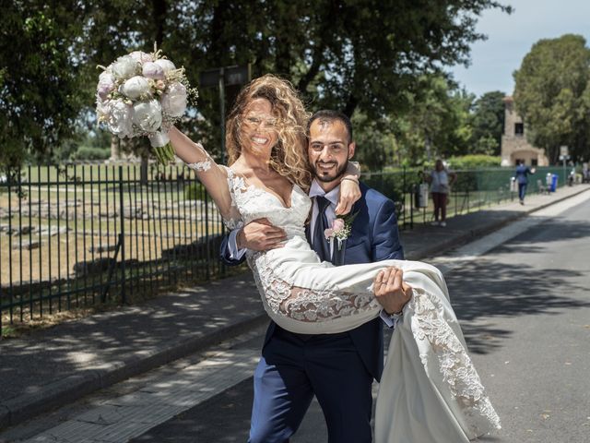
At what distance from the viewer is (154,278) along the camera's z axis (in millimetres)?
10773

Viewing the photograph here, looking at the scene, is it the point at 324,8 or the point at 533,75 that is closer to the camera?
the point at 324,8

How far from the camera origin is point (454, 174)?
22.5m

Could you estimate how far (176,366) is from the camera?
6398 mm

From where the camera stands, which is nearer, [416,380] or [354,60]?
[416,380]

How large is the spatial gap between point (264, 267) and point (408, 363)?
2.08 ft

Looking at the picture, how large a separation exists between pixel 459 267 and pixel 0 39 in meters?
8.17

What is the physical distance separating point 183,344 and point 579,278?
7005mm

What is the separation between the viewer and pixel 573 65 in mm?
65875

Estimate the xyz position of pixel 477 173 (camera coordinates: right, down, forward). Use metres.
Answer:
(6.79, -1.80, 26.56)

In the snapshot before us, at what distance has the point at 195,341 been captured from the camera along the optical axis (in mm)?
6922

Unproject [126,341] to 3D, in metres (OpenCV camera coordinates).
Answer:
(-1.60, 1.14, 6.81)

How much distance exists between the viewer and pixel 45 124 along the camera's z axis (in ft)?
30.2

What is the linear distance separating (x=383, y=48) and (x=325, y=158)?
44.9ft

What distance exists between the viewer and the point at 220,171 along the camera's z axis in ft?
9.02

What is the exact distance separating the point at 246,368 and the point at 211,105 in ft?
29.5

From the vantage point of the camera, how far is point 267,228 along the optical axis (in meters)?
2.68

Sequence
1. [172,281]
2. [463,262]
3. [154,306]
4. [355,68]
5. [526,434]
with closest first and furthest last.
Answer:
[526,434], [154,306], [172,281], [463,262], [355,68]

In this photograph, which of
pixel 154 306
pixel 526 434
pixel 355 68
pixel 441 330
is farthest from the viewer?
pixel 355 68

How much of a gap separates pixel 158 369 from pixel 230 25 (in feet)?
28.1

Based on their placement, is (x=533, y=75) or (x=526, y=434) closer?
(x=526, y=434)

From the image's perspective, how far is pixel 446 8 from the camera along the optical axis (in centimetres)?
1599

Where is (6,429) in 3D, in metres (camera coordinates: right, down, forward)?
(-1.93, 1.39, 4.80)
